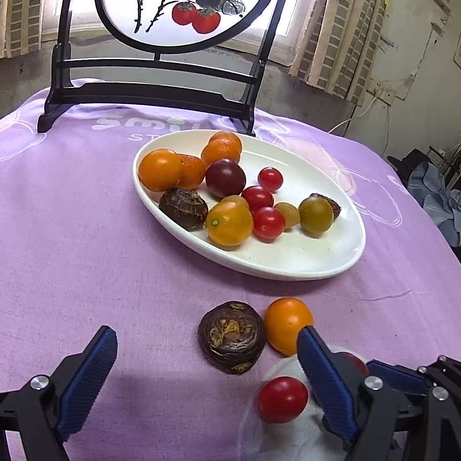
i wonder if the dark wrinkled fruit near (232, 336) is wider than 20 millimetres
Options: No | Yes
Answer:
Yes
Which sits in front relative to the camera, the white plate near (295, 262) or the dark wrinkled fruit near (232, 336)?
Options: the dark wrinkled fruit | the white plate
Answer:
the dark wrinkled fruit
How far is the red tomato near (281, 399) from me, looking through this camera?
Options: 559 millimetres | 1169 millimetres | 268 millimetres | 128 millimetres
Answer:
128 millimetres
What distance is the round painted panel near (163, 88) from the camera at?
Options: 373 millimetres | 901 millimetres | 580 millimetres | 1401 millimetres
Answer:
373 millimetres
